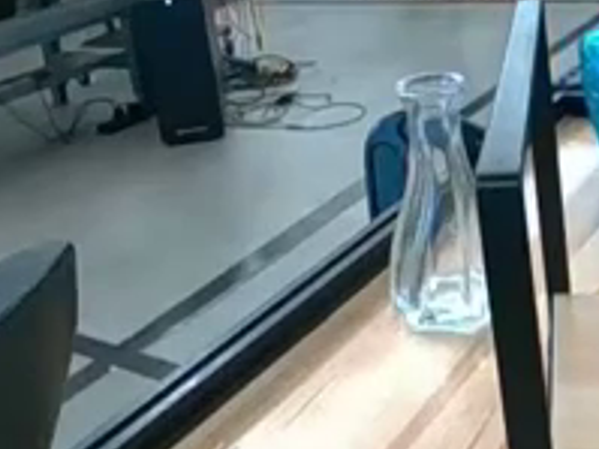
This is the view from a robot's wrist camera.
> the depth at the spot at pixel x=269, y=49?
466.3 cm
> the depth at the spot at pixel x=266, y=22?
504.9 cm
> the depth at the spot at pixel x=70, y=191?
345.9 cm
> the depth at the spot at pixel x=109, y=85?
448.3 cm
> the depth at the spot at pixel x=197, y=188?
334.3 cm
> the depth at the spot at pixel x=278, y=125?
388.9 cm
